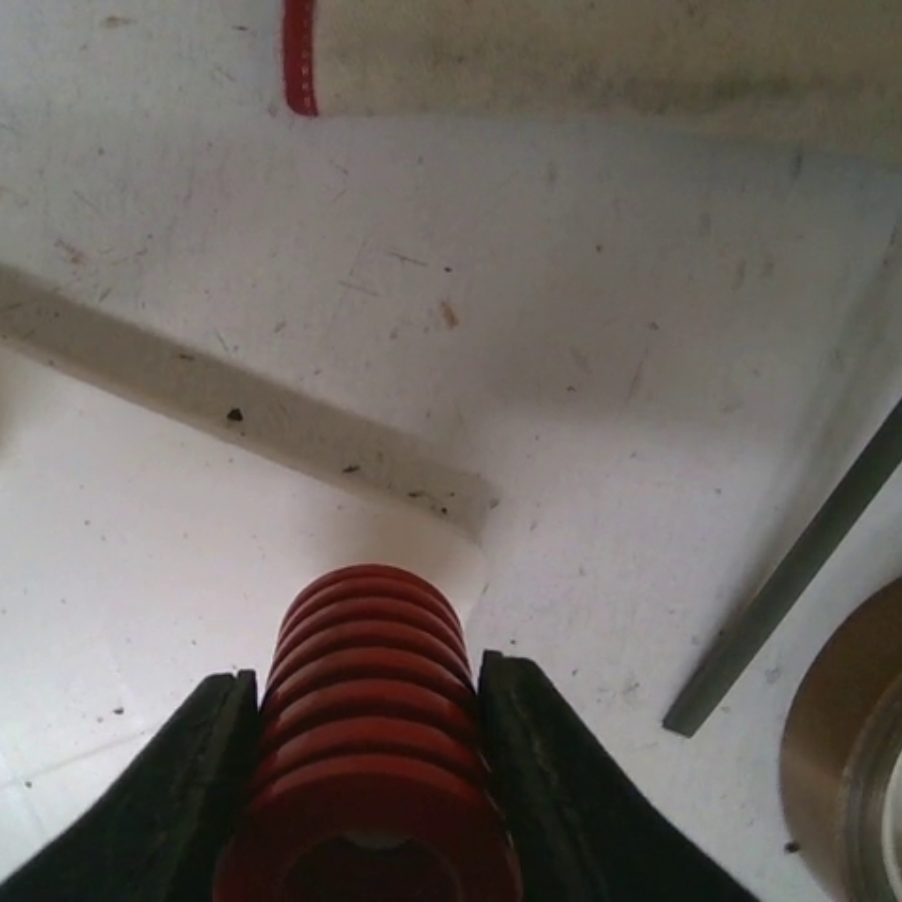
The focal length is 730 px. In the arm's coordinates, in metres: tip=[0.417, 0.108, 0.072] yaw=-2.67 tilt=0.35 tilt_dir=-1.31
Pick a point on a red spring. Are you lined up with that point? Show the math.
Red spring: pixel (369, 807)
Where the gripper would land: (356, 699)
Error right in the image: about 0.000 m
Error up in the image: about 0.000 m
Image right, in the arm's axes = (cos(yaw), sin(yaw)) = (cos(-2.67), sin(-2.67)) = (-0.891, -0.454)
Image up, in the arm's axes = (-sin(yaw), cos(yaw)) = (0.454, -0.891)
Move = error right * image right + error up * image up = 0.000 * (-0.891, -0.454) + 0.000 * (0.454, -0.891) = (0.000, 0.000) m
Goal = tip + move = (0.417, 0.108) + (0.000, 0.000) = (0.417, 0.108) m
Length of the move = sqrt(0.000^2 + 0.000^2) = 0.000 m
Lined up (within 0.02 m)? 0.000 < 0.02, so yes
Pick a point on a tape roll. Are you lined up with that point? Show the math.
Tape roll: pixel (884, 671)
Where the gripper would land: (356, 699)
Error right in the image: about 0.107 m
Error up in the image: about -0.019 m (measured parallel to the ground, though from here the point appears above the landing spot)
Image right, in the arm's axes = (cos(yaw), sin(yaw)) = (cos(-2.67), sin(-2.67)) = (-0.891, -0.454)
Image up, in the arm's axes = (-sin(yaw), cos(yaw)) = (0.454, -0.891)
Move = error right * image right + error up * image up = 0.107 * (-0.891, -0.454) + (-0.019) * (0.454, -0.891) = (-0.104, -0.032) m
Goal = tip + move = (0.417, 0.108) + (-0.104, -0.032) = (0.313, 0.076) m
Length of the move = sqrt((-0.104)^2 + (-0.032)^2) = 0.109 m
Lined up (within 0.02 m)? 0.109 >= 0.02, so no
